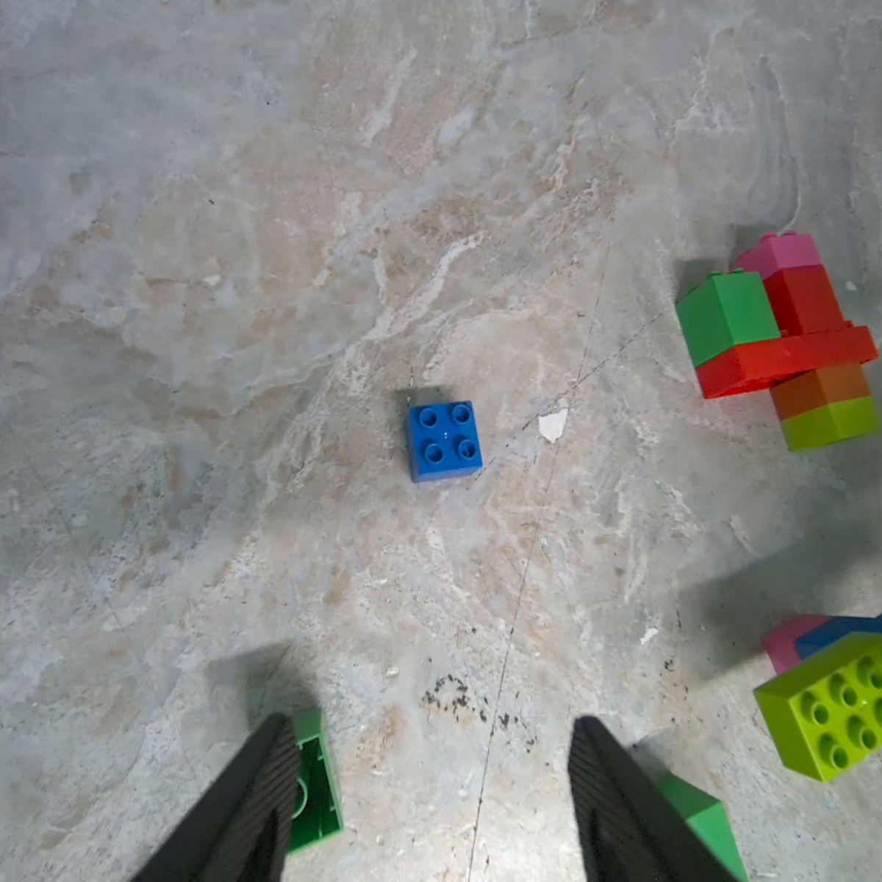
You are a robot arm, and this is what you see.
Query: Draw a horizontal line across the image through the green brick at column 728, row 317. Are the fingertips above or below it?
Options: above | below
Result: below
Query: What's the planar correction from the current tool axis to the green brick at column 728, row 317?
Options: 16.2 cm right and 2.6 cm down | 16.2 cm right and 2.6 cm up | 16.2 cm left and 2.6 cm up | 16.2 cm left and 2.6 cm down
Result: 16.2 cm right and 2.6 cm up
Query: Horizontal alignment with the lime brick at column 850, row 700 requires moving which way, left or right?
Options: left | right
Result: right
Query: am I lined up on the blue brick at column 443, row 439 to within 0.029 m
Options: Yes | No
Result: Yes
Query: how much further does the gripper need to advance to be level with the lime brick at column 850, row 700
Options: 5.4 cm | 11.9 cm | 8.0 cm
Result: 8.0 cm
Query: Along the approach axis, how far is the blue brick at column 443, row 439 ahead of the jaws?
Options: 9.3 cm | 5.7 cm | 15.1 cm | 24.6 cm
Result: 15.1 cm
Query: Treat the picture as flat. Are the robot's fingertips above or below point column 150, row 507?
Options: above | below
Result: below
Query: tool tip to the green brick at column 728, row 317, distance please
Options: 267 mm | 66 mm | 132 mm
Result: 267 mm
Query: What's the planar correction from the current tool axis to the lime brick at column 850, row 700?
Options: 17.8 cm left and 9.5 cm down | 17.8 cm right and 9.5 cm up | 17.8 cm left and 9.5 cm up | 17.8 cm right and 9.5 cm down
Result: 17.8 cm right and 9.5 cm down
